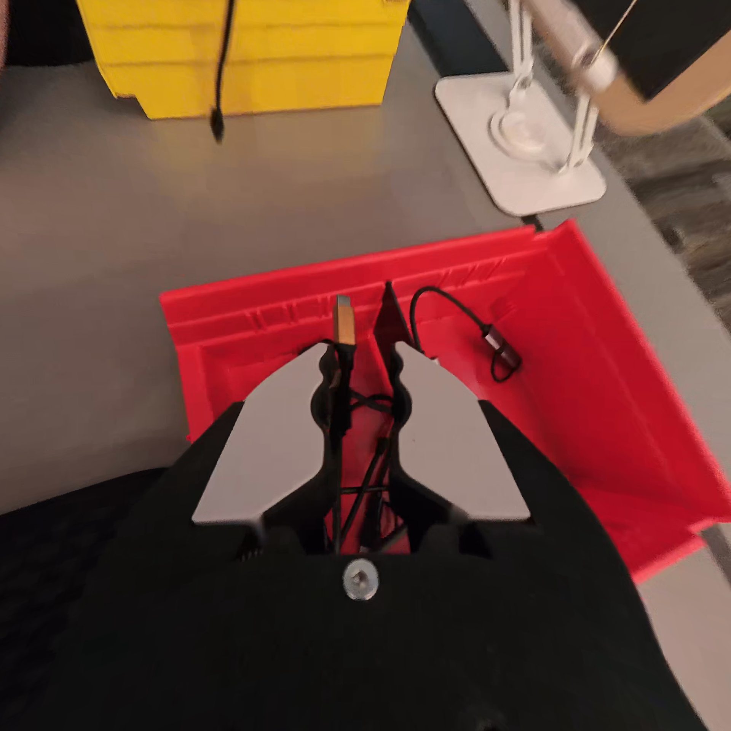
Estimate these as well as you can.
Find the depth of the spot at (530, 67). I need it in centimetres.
Roughly 38.6 centimetres

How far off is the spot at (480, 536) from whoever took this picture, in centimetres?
Roughly 6.1 centimetres

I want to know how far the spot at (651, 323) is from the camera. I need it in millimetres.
Roughly 343 millimetres

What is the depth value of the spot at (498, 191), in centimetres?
Roughly 36.3 centimetres

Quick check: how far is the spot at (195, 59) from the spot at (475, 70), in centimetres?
Roughly 36.9 centimetres

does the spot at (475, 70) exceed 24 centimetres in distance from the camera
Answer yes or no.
Yes

